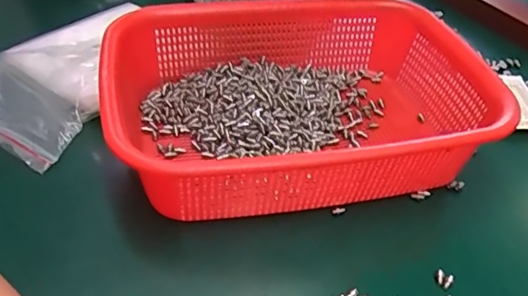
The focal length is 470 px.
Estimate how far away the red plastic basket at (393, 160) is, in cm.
37.1
